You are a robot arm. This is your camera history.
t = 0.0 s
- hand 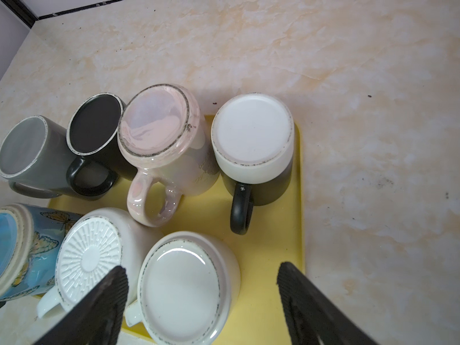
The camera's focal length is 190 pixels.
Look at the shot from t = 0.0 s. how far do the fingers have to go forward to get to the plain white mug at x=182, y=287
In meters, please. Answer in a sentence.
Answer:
Measured along the approach axis, the fingertips are short of the plain white mug at x=182, y=287 by 0.04 metres.
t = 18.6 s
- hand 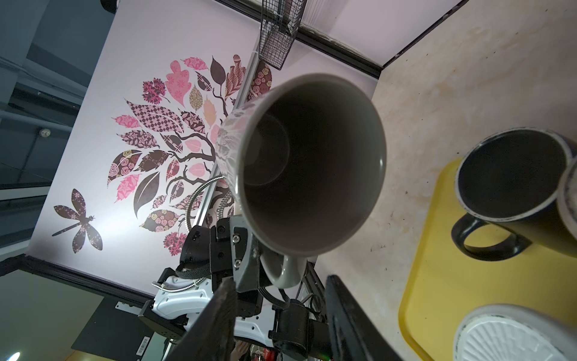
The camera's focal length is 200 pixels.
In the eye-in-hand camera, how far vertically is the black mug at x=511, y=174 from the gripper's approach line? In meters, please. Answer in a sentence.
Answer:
For the arm to point straight at the black mug at x=511, y=174, its up/down shift in the gripper's own frame is 0.01 metres up.
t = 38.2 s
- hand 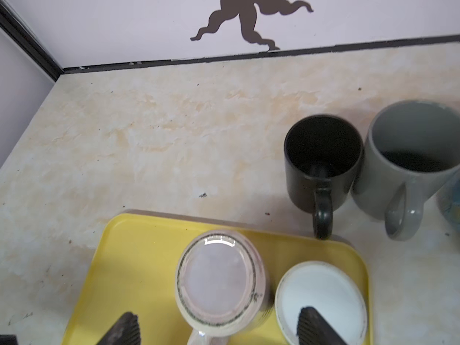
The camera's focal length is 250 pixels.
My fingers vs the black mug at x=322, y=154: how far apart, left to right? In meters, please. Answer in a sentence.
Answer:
The side offset from the fingertips to the black mug at x=322, y=154 works out to 0.14 metres to the right.
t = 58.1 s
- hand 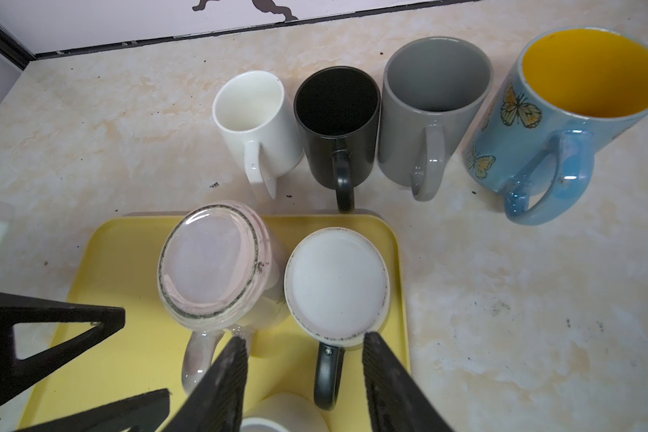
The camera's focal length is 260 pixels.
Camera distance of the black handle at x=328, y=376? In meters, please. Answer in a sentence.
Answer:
From the viewpoint of this photo, the black handle at x=328, y=376 is 0.18 metres away.
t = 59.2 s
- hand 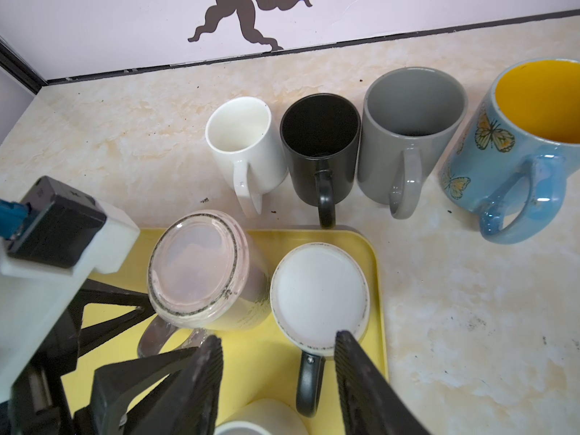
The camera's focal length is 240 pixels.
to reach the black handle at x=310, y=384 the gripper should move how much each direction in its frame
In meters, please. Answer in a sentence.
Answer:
Your fingertips get to the black handle at x=310, y=384 if you move the hand 0.03 metres to the right, 0.10 metres down and 0.04 metres forward.
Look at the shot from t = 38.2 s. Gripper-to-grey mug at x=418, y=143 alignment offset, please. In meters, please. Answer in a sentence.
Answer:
The end effector points straight at the grey mug at x=418, y=143 after shifting 0.22 metres to the right and 0.00 metres up.
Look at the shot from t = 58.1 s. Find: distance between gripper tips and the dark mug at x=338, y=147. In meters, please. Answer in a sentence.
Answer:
The dark mug at x=338, y=147 is located 0.17 metres from the end effector's fingertips.
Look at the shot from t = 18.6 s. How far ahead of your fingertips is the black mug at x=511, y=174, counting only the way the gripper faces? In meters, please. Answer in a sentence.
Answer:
The fingertips would come level with the black mug at x=511, y=174 after a forward move of 0.08 metres.
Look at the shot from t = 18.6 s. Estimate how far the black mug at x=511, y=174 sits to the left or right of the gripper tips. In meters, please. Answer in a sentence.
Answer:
Laterally, the black mug at x=511, y=174 lies away from the gripper tips by 0.19 metres to the right.
